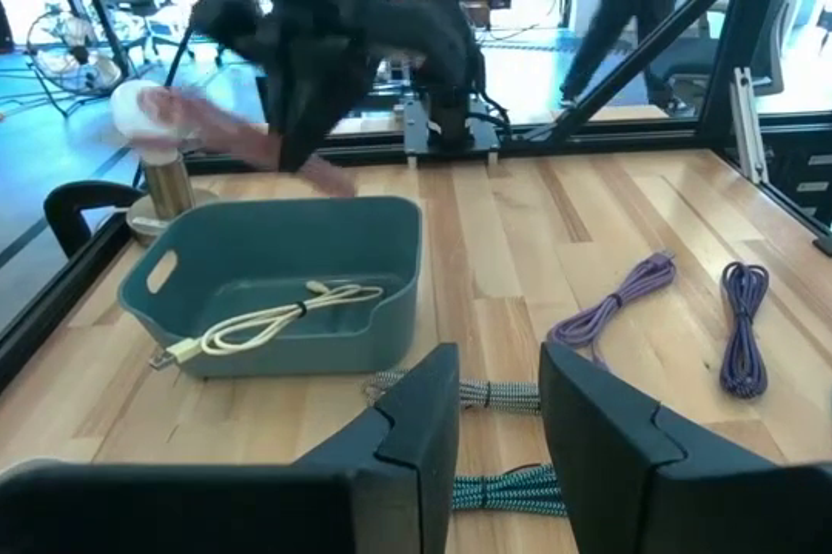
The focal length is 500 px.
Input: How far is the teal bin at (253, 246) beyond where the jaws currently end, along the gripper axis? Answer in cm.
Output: 33.4
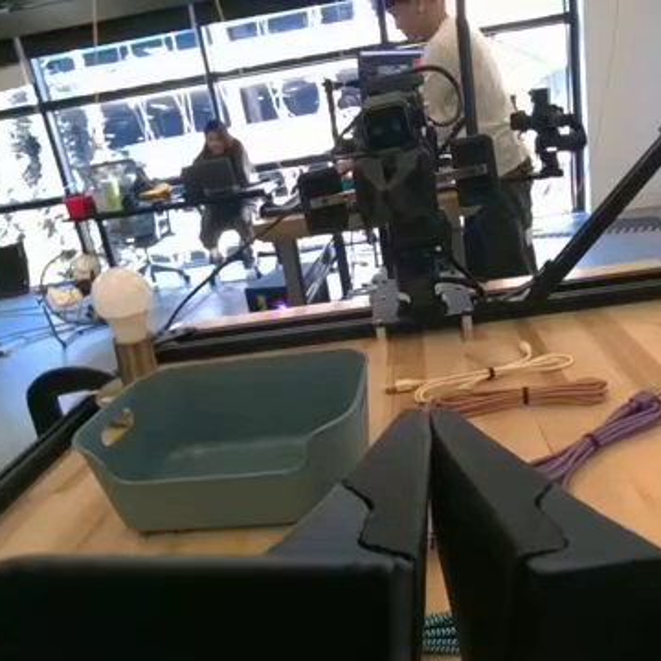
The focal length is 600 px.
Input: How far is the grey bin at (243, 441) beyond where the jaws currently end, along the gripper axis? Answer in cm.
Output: 37.2
